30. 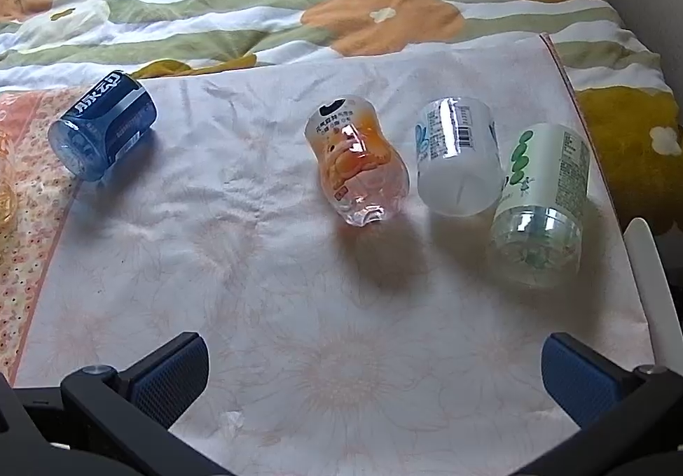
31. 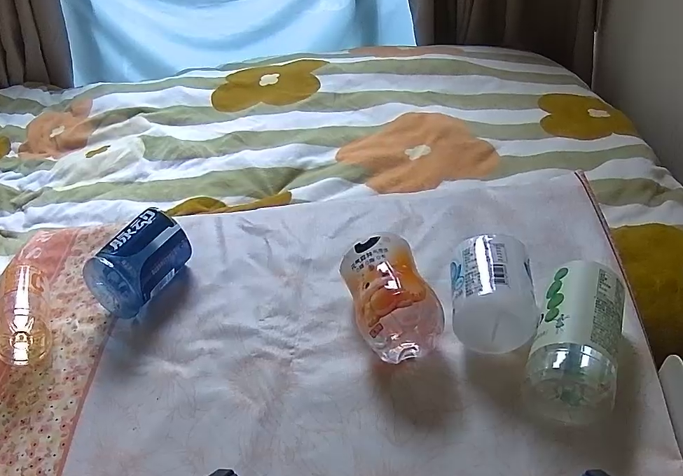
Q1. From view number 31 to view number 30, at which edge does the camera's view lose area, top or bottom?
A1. top

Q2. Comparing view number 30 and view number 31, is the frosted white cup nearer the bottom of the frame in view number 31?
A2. yes

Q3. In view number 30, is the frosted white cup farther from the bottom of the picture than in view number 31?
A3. yes

